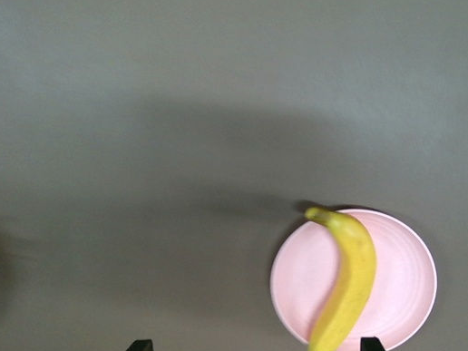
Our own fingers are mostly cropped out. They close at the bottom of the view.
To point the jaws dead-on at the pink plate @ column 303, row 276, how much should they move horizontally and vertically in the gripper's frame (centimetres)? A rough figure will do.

4 centimetres right, then 5 centimetres down

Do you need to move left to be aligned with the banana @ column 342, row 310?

no

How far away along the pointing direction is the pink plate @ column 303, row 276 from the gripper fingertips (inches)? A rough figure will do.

roughly 11 inches

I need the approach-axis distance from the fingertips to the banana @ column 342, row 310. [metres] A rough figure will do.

roughly 0.24 metres

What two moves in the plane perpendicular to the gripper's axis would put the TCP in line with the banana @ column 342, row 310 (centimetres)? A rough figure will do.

9 centimetres right, then 8 centimetres down

